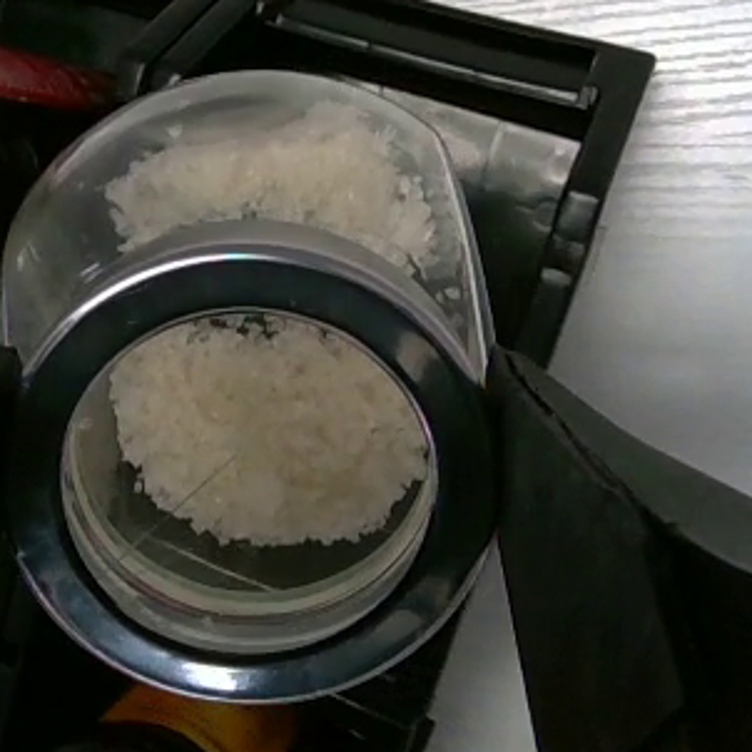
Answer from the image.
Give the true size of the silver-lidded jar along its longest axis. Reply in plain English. Around 10.3 centimetres, longest side.
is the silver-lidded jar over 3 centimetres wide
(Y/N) Y
